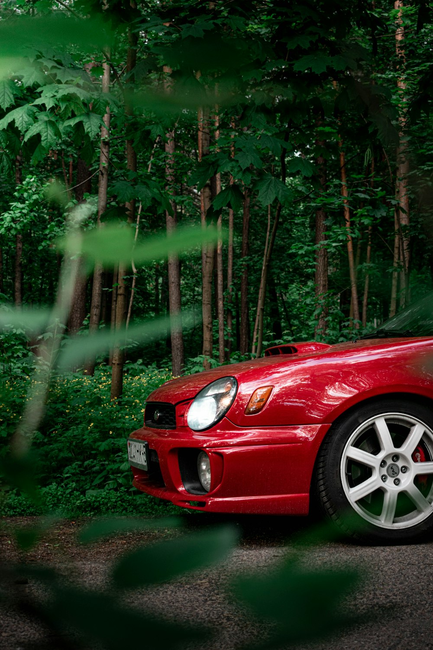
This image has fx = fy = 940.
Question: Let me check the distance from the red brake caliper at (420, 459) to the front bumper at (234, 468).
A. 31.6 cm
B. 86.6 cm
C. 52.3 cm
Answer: B

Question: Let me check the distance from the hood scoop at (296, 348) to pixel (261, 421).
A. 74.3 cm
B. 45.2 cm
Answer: A

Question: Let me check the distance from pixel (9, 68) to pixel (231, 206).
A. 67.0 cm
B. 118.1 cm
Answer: B

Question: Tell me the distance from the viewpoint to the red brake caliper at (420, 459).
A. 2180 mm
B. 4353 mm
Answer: B

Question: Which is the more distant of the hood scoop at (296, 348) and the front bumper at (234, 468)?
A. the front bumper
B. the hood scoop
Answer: B

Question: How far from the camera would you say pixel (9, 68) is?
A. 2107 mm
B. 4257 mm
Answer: A

